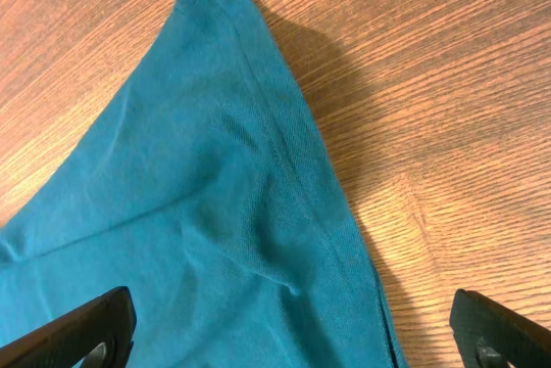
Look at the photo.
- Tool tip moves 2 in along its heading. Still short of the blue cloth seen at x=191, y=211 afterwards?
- yes
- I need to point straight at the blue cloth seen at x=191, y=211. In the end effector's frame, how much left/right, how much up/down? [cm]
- 7.6 cm left and 4.2 cm down
